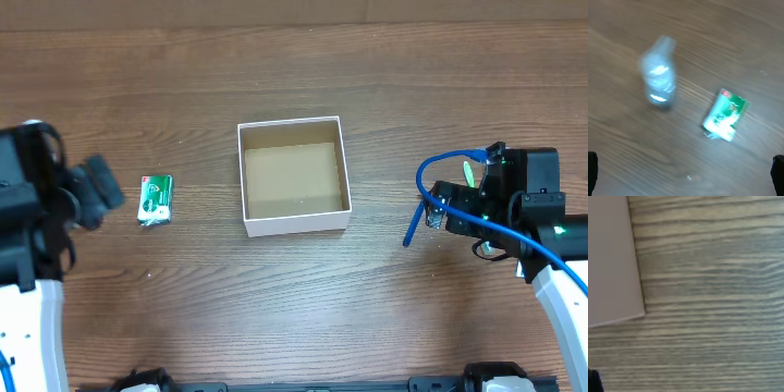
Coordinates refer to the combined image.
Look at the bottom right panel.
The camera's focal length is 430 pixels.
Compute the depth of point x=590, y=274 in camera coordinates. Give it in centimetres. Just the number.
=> 26.9
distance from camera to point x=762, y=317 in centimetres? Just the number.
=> 26.9
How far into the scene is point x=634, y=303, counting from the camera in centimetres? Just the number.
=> 30.3
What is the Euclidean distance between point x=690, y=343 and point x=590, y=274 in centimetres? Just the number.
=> 7.7
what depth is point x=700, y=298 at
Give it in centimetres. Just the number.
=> 29.0
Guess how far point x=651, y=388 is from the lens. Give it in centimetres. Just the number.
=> 31.3
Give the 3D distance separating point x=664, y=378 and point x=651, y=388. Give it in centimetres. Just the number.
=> 1.3
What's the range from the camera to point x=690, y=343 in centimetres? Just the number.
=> 29.6
